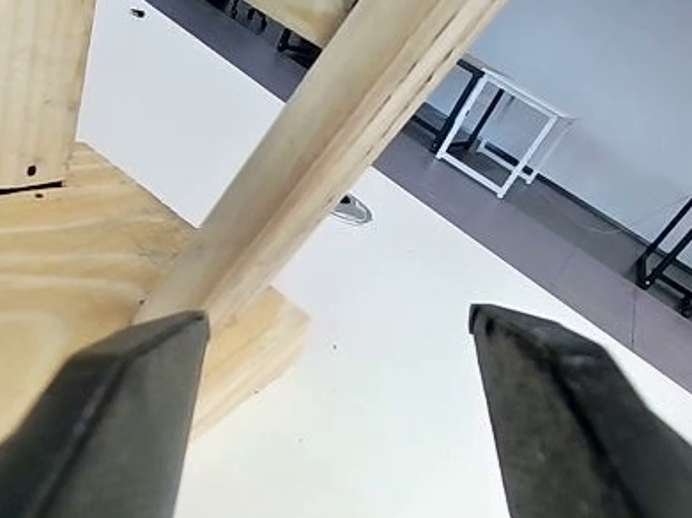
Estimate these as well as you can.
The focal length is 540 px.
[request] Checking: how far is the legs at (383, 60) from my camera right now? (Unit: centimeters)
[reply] 11.6
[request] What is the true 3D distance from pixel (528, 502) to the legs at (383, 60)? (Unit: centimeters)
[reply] 8.9
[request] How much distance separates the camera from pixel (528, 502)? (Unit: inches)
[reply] 3.0
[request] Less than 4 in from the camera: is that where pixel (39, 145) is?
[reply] no
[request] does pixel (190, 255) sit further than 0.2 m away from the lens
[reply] no
